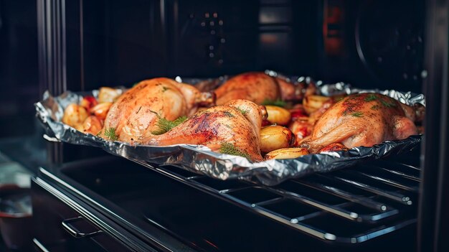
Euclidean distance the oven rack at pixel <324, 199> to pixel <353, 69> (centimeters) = 40
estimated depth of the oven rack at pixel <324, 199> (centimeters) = 94
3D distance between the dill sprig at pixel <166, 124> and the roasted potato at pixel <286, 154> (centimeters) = 18
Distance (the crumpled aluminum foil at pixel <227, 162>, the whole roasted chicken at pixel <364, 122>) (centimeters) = 21
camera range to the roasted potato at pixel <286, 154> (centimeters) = 95
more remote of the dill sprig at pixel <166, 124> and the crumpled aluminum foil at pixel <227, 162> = dill sprig
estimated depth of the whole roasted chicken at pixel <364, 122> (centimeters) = 100
